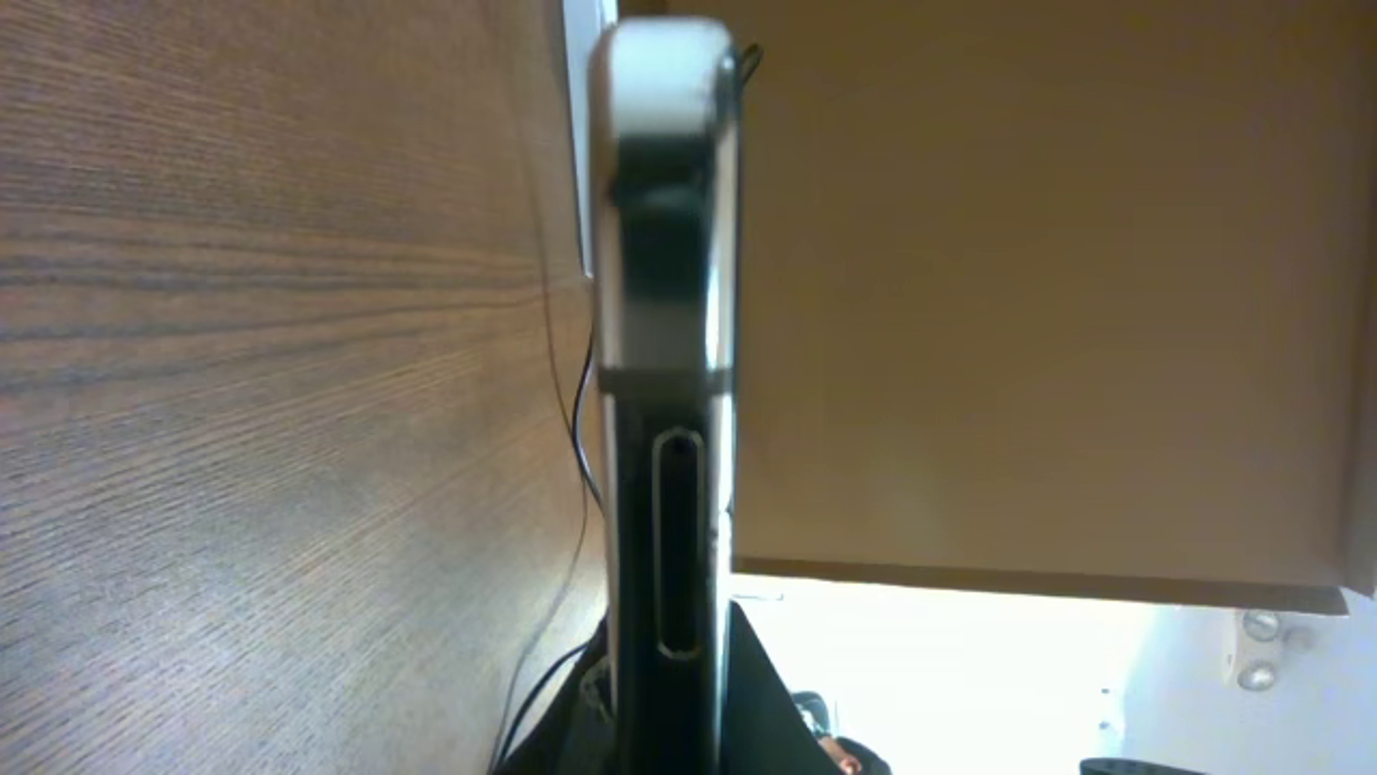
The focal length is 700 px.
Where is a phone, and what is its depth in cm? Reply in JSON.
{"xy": [661, 74], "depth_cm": 5.4}
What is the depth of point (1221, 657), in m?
2.77
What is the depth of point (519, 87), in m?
0.40
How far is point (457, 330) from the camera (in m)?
0.32
